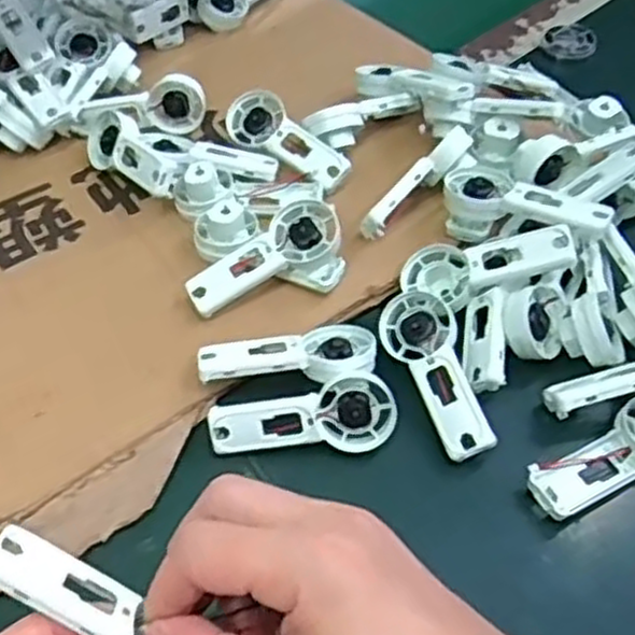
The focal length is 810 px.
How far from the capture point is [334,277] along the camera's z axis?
47.0 cm

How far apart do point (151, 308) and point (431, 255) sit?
165 mm

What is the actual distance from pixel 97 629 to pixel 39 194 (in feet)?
1.101

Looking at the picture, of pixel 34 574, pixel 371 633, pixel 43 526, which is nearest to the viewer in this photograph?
pixel 371 633

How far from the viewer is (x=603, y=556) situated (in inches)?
15.41

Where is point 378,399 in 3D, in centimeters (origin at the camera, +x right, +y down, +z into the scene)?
(3.1, 4.2, 41.8)

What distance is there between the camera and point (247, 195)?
519 mm

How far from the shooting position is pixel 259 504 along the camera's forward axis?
285mm

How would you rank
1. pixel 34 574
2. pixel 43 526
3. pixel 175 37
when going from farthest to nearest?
1. pixel 175 37
2. pixel 43 526
3. pixel 34 574

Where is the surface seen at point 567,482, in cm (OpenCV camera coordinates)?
(12.1, 8.0, 40.7)

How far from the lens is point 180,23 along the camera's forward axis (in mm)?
640

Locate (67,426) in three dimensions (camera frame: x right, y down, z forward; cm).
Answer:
(-13.1, 5.7, 41.8)

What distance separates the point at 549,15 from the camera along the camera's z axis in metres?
0.666

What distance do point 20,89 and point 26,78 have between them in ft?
0.034

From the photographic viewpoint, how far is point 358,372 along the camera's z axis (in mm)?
423

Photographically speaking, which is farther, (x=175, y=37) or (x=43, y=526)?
(x=175, y=37)

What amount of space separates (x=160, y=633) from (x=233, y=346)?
181mm

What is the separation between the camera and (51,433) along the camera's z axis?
0.415m

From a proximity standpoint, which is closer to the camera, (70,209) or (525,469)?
(525,469)

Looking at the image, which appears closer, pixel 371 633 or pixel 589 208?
pixel 371 633

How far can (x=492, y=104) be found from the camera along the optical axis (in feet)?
1.685

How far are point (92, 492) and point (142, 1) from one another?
0.393m

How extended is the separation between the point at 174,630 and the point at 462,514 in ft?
0.591
